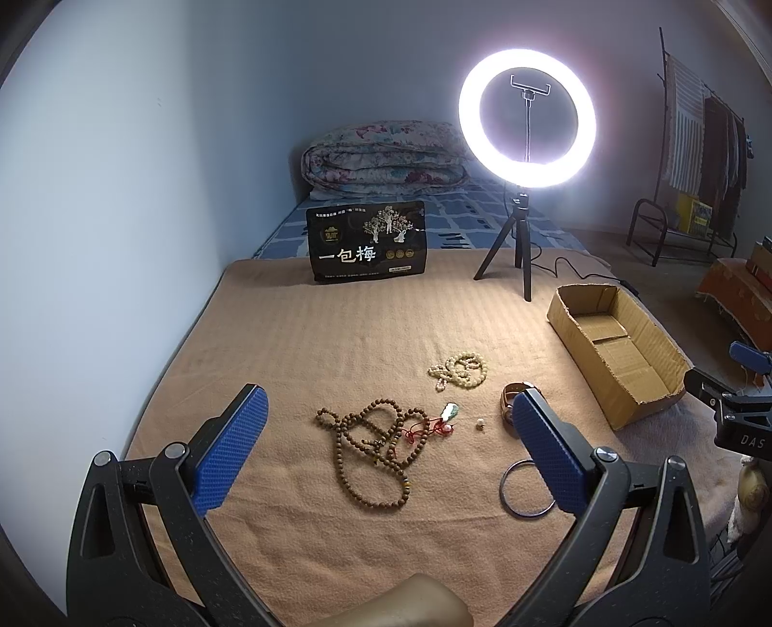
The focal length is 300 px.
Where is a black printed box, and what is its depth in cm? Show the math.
Position in the image: (355, 242)
Endpoints: (309, 245), (425, 237)
Apparent span = sqrt((425 - 309)^2 + (245 - 237)^2) = 116 px
Actual span: about 23.4 cm
Distance = focal length * actual span / apparent span = 300 * 23.4 / 116 = 60.5 cm
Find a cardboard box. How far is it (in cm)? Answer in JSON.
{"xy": [633, 369], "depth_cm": 35.2}
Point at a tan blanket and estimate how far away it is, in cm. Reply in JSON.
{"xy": [336, 347], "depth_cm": 44.8}
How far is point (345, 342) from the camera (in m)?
0.46
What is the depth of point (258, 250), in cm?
83.5
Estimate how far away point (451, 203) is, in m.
1.11
